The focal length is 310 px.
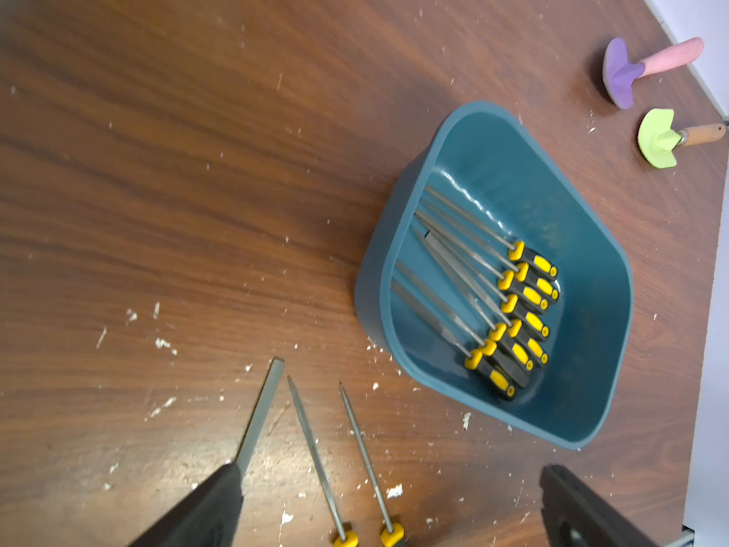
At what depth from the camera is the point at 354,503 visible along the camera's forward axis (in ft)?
0.708

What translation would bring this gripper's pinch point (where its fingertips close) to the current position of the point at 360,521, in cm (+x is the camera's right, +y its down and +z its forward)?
(-1.0, 11.5, 12.6)

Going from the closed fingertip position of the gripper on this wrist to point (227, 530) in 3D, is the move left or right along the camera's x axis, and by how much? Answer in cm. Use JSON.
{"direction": "left", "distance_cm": 4.6}

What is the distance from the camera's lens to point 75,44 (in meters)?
0.165

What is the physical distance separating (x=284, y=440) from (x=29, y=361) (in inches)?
5.08

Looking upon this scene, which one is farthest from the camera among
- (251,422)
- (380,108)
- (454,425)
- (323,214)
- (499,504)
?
(499,504)

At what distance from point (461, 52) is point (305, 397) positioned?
29.0 centimetres

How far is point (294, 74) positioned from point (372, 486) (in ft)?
0.895

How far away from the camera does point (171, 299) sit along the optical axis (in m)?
0.175

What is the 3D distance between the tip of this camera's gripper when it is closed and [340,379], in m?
0.126

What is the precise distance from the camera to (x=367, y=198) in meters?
0.227

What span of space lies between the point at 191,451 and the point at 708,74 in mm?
848

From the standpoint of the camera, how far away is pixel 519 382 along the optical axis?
26.4 centimetres

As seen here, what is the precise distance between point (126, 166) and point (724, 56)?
79.2cm

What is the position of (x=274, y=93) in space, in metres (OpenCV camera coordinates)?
(-0.055, -0.103, 0.203)

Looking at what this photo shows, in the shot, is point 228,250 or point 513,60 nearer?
point 228,250

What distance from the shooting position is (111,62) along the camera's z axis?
170 millimetres

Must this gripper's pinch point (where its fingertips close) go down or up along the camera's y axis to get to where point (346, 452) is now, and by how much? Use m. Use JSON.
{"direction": "down", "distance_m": 0.064}

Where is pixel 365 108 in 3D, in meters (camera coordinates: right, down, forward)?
(0.002, -0.109, 0.229)

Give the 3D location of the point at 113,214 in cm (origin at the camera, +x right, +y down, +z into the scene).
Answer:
(-12.5, -2.7, 16.7)

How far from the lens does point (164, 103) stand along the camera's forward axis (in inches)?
7.02

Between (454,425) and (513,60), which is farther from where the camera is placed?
(513,60)

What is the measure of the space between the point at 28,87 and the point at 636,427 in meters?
0.666

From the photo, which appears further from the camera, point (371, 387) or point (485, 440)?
point (485, 440)

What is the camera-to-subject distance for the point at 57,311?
0.157 metres

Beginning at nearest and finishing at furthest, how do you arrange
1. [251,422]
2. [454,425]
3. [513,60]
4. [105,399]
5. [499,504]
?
[105,399]
[251,422]
[454,425]
[499,504]
[513,60]

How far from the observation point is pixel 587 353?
0.273m
